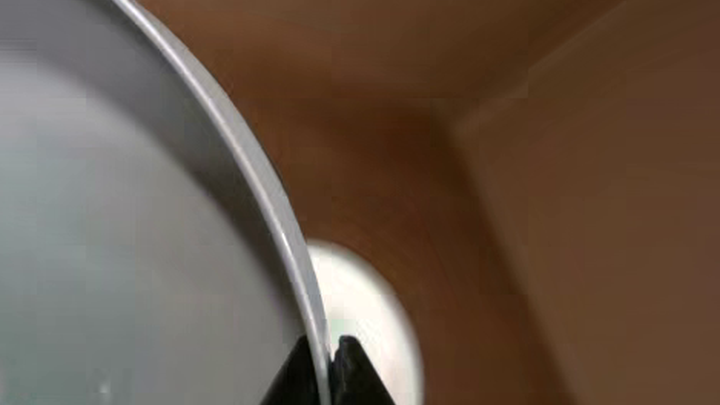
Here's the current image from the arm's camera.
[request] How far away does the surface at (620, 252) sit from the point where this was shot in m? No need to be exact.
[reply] 0.67
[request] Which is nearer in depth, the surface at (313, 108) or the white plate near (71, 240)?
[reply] white plate near (71, 240)
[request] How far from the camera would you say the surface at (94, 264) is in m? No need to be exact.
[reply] 0.13
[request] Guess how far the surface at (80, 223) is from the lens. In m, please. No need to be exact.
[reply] 0.12
